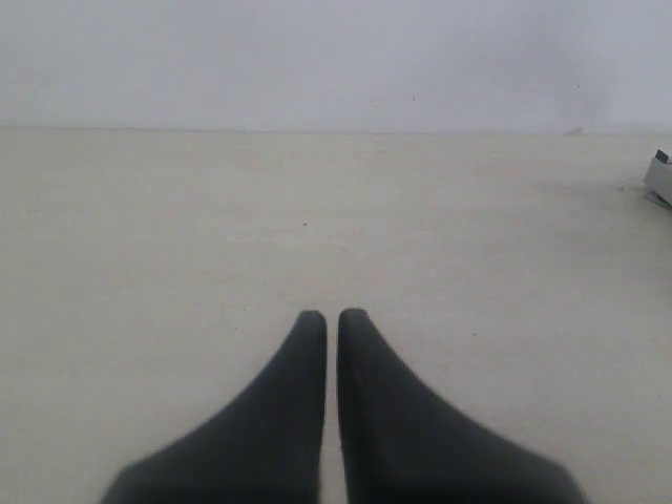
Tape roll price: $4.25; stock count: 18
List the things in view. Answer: Gripper fingers, pale surface, wall, partly visible light-coloured object
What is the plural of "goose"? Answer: Geese
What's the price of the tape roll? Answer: The tape roll costs $4.25.
Report the depth value at the spot at x=212, y=329. Round it. Answer: 38cm
Need the farther of the point @ x=663, y=179 and the spot at x=179, y=245 from the camera. Answer: the point @ x=663, y=179
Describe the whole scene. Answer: A wide, pale surface with a few small specks stretches back to a plain whitish wall. Two dark, blurry gripper fingers point up from the bottom of the view. A light-coloured object with a dark part is cut off by the right edge.
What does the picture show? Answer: A mostly bare, pale surface in front of a whitish wall, with two dark gripper fingers at the bottom and part of a light-coloured object at the right edge.
